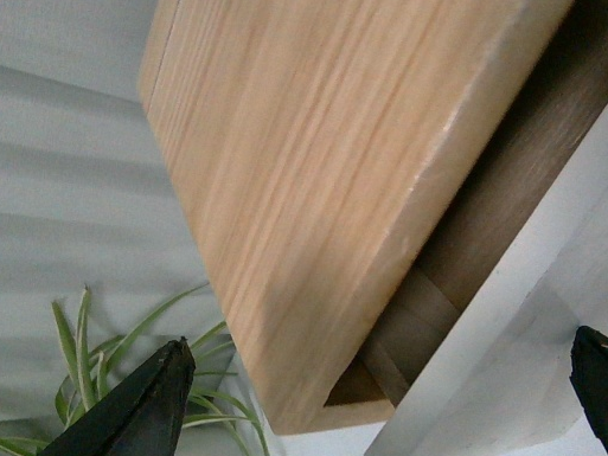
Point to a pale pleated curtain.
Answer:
(42, 168)

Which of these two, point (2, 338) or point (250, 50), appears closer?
point (250, 50)

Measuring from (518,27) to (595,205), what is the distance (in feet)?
0.100

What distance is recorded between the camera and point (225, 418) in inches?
20.98

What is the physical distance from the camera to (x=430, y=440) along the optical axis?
97 millimetres

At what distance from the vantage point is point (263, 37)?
0.484ft

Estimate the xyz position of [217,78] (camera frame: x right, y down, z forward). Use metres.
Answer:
(-0.032, -0.055, 0.177)

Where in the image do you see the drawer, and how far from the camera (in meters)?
(514, 334), 0.086 meters

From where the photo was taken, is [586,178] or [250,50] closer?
[586,178]

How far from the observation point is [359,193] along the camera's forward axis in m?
0.098

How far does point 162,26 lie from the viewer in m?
0.258

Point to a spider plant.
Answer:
(101,357)

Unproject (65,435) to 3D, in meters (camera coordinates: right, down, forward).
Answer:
(-0.036, 0.032, 0.073)

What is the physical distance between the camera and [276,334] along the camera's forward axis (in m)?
0.120

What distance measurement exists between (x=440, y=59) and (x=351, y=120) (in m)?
0.025

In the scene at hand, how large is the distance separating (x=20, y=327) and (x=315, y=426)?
407 millimetres

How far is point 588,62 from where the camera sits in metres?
0.086

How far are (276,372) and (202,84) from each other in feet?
0.409

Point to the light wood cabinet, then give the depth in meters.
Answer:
(337,155), 0.106 meters

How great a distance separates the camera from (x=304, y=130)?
0.120 meters

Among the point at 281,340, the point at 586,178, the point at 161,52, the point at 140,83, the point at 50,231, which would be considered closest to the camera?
the point at 586,178
